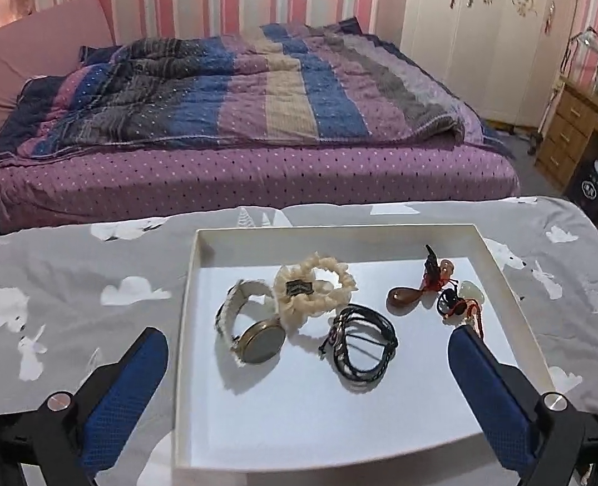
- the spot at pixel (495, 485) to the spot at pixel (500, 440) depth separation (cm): 13.6
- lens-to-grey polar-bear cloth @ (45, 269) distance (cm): 33.5
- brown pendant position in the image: (409, 297)
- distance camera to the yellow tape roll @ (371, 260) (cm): Yellow tape roll not visible.
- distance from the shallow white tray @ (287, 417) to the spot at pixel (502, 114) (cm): 302.9
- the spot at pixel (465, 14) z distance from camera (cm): 180.7
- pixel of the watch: (250, 335)
